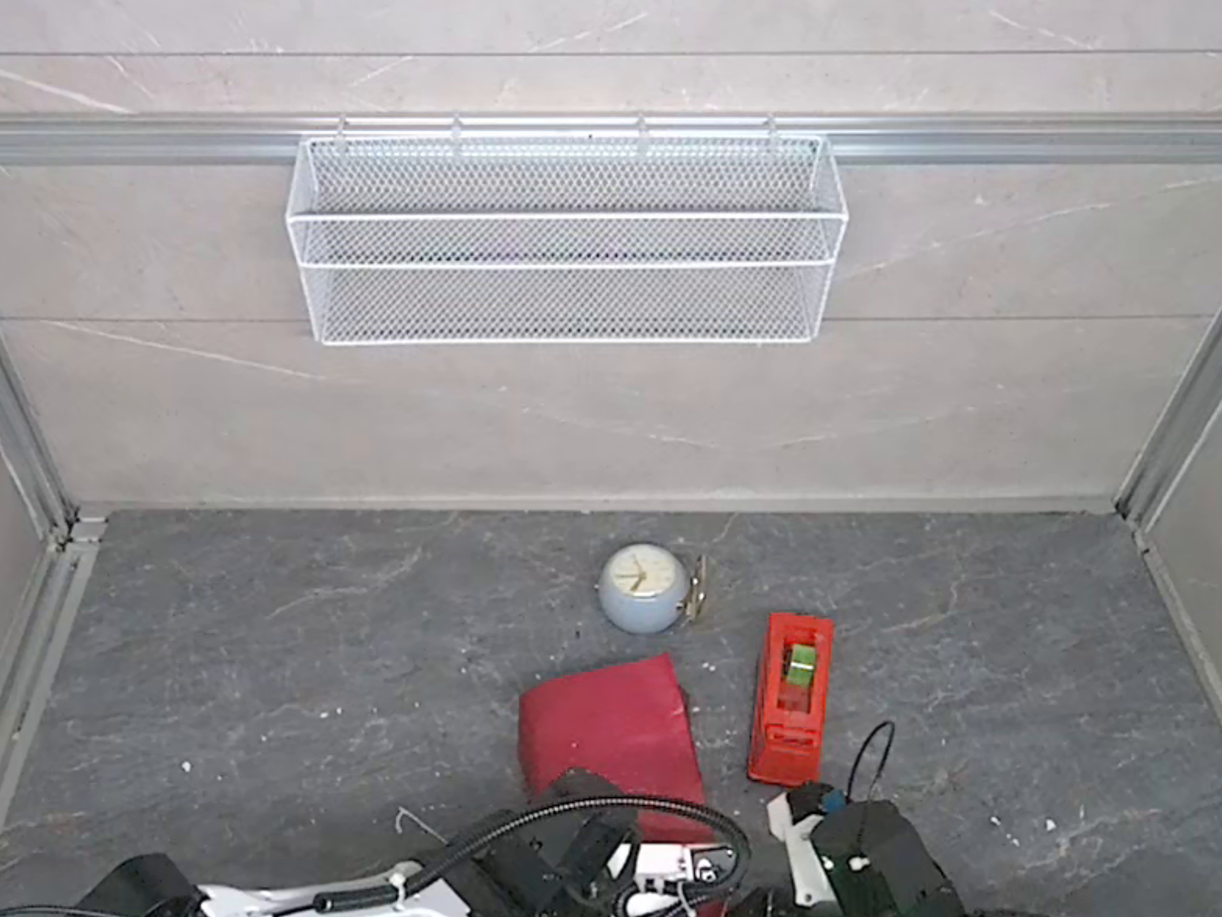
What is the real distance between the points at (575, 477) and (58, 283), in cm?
54.2
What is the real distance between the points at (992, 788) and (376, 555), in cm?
64.0
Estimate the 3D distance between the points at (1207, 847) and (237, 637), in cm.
90.5
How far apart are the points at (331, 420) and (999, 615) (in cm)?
71.0
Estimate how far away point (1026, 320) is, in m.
1.08
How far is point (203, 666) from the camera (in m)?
1.10
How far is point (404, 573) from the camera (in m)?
1.18
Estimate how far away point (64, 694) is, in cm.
108.4
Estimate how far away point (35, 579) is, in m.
1.24
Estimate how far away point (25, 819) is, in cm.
99.7
